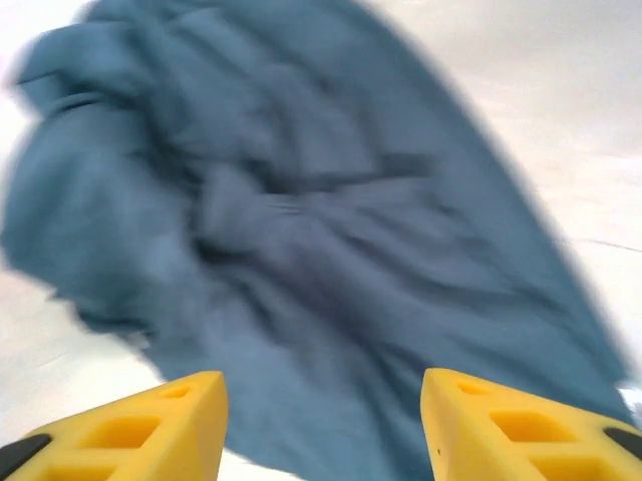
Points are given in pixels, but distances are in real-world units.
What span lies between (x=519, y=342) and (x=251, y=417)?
17.2cm

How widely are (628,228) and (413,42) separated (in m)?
0.129

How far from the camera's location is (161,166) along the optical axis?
258 millimetres

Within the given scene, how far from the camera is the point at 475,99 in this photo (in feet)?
0.609

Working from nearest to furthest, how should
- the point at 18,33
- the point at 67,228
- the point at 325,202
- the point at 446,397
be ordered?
the point at 446,397 < the point at 325,202 < the point at 67,228 < the point at 18,33

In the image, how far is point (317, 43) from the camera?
0.717 feet

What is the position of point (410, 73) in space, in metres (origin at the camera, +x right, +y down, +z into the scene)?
(0.048, -0.085, 0.198)

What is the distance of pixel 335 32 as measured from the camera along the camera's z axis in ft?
0.700

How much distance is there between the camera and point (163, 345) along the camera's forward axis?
1.020 ft

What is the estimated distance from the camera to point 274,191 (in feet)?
0.802

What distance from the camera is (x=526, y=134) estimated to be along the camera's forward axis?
17.8 cm

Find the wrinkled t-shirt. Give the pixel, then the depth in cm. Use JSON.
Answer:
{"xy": [301, 230], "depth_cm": 23.9}

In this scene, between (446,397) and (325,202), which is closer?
(446,397)

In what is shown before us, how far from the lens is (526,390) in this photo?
0.190 m

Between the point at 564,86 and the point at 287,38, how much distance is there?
0.479ft

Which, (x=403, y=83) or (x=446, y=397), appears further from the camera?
(x=403, y=83)

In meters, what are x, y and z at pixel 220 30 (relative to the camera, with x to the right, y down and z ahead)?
(-0.061, -0.134, 0.247)

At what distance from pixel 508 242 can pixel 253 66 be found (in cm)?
17.7
